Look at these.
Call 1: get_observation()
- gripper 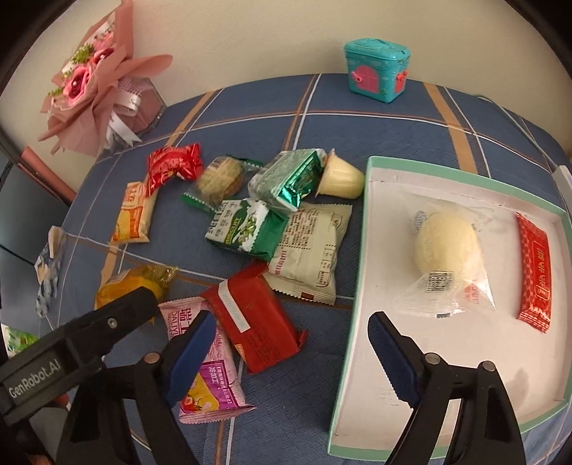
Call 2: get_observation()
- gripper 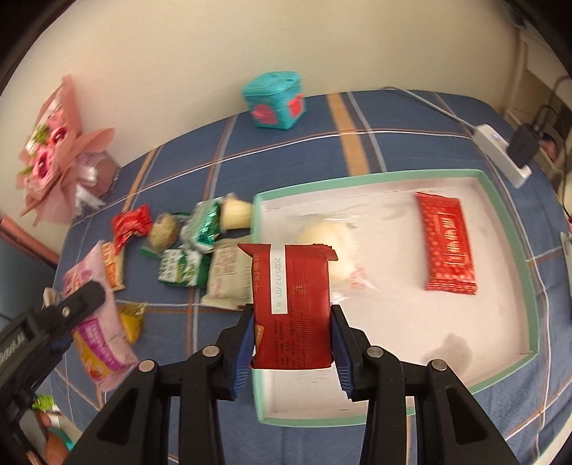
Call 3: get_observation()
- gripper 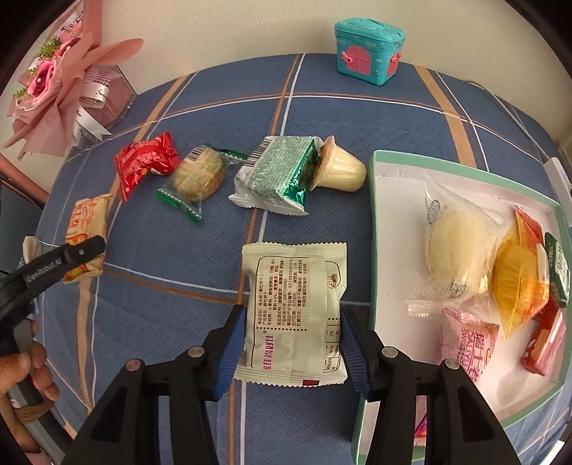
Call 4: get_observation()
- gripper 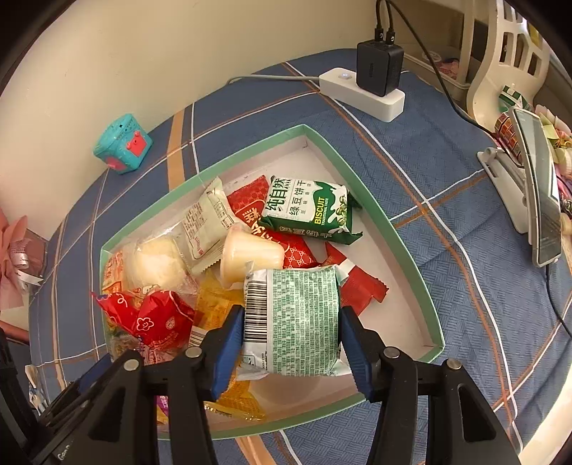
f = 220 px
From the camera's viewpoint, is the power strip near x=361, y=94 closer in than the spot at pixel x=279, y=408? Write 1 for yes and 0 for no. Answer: 0
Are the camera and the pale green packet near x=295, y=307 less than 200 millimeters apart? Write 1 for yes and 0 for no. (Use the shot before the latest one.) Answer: 1
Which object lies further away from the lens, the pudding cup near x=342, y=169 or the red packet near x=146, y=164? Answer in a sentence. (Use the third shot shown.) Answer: It's the red packet.
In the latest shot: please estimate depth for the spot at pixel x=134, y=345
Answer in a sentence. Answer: That's 141 millimeters.
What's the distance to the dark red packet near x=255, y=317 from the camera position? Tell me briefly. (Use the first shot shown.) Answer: Approximately 137 millimeters.
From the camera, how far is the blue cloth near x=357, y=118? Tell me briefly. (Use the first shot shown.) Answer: Estimated at 241 millimeters.
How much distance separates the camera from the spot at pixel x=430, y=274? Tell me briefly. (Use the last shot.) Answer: Roughly 146 millimeters.
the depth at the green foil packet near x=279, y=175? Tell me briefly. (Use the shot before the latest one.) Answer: Roughly 151 millimeters from the viewpoint.
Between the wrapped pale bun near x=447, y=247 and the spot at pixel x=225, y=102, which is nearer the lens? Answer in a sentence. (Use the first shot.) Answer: The wrapped pale bun near x=447, y=247 is nearer.
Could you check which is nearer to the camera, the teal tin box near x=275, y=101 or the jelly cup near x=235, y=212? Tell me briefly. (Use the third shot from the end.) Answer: The jelly cup, it seems.
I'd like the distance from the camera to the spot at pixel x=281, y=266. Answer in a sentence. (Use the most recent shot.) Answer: Its depth is about 146 millimeters.
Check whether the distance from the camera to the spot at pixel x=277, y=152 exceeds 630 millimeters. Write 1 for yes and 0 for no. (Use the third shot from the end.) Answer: 0
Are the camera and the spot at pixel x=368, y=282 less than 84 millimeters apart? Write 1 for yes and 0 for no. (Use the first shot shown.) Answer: 0
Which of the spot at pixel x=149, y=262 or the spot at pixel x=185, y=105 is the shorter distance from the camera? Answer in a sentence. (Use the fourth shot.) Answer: The spot at pixel x=149, y=262 is nearer.
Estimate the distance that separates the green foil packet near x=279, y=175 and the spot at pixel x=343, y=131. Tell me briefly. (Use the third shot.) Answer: Roughly 97 millimeters in a straight line.
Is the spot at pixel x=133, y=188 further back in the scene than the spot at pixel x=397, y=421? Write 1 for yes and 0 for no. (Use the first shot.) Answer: 1
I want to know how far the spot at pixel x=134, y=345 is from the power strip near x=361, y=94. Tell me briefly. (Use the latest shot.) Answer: Around 356 millimeters, point to point.
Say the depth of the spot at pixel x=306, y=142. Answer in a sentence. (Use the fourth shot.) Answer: Its depth is about 221 millimeters.
